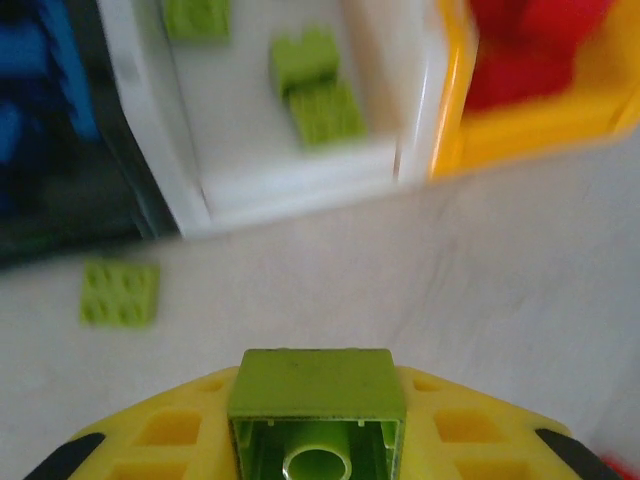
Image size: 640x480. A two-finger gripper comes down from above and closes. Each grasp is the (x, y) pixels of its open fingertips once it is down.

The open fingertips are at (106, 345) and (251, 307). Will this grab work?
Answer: No

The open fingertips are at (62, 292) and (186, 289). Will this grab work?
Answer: Yes

